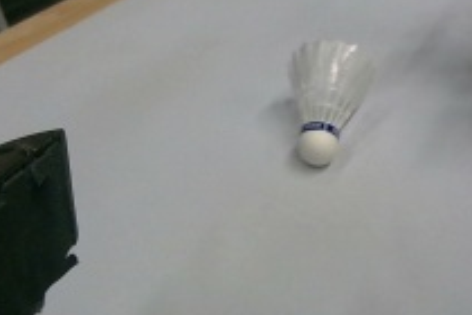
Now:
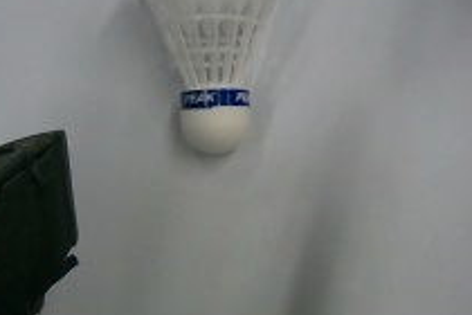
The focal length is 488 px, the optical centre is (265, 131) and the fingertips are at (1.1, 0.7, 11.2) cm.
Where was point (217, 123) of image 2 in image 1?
[320, 141]
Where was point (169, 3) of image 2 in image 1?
[306, 81]
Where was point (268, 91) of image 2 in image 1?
[351, 150]
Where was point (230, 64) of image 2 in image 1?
[332, 115]
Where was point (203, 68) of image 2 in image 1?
[317, 114]
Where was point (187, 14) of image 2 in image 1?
[314, 85]
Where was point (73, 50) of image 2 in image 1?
[242, 116]
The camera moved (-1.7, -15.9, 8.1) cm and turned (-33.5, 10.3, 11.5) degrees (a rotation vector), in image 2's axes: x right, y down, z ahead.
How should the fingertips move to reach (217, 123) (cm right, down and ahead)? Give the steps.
In image 1: (320, 141)
Lens distortion: small
Corrected for the turn = (320, 141) rotated by (33.5, -10.3, -11.5) degrees = (200, -180)
Disparity in y = -180 - 123 = -303 px
Pixels from centre = -180 - 131 = -311 px
Depth = (focal length * move down - pixels from centre * move ahead) / disparity = (488 * (-15.9) - (-311) * 8.1) / (-303) = (-7759.2 - (-2519.1)) / (-303) = -5240.1 / (-303) = 17.3 cm
Right of the camera = (x - centre x) * depth / focal length = (217 - 265) * 17.3 / 488 = -1.7 cm
Down from the camera = (y - centre y) * depth / focal length = (123 - 131) * 17.3 / 488 = -0.3 cm
Offset = (right, down, depth) - fingertips = (-1.7, -0.3, 17.3) - (1.1, 0.7, 11.2) = (-2.8, -1.0, 6.1) cm
Between the fingers? no
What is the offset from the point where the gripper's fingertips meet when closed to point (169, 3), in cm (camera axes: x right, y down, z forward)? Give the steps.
In image 1: (306, 81)
Lens distortion: small
Corrected for the turn = (306, 81) rotated by (33.5, -10.3, -11.5) degrees = (166, -269)
Disparity in y = -269 - 3 = -272 px
Pixels from centre = -269 - 131 = -400 px
Depth = (focal length * move down - pixels from centre * move ahead) / disparity = (488 * (-15.9) - (-400) * 8.1) / (-272) = (-7759.2 - (-3240)) / (-272) = -4519.2 / (-272) = 16.6 cm
Right of the camera = (x - centre x) * depth / focal length = (169 - 265) * 16.6 / 488 = -3.3 cm
Down from the camera = (y - centre y) * depth / focal length = (3 - 131) * 16.6 / 488 = -4.4 cm
Offset = (right, down, depth) - fingertips = (-3.3, -4.4, 16.6) - (1.1, 0.7, 11.2) = (-4.4, -5.1, 5.4) cm
Between the fingers? no
